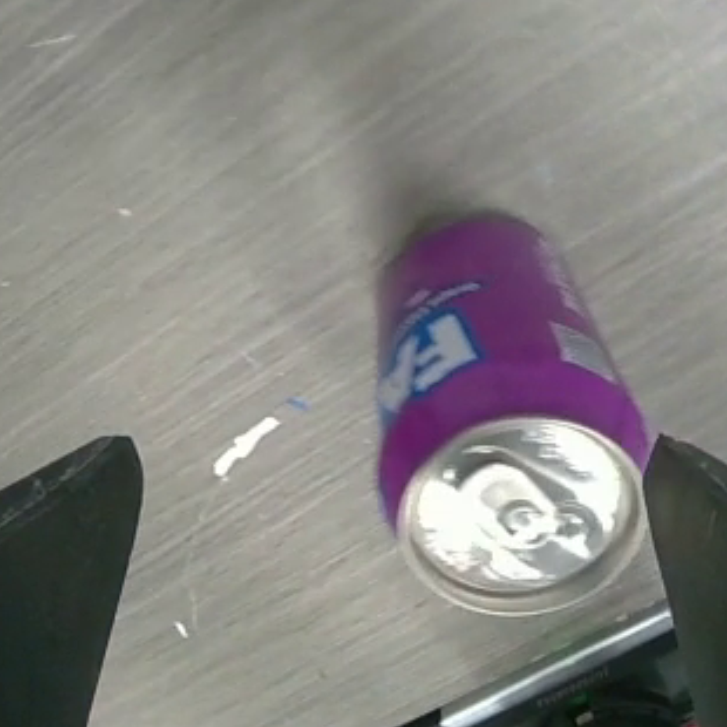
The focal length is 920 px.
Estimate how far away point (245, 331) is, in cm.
30.5
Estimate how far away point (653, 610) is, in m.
0.37
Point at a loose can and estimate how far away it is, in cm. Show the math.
Position in the image: (505, 418)
Opposite edges: (381, 417), (639, 410)
Span in the image = √((639 − 381)² + (417 − 410)²) = 258 px
True span ≈ 5.9 cm
Depth = focal length × true span / span in the image = 920 × 5.9 / 258 = 21.0 cm
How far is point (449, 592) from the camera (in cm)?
21.1
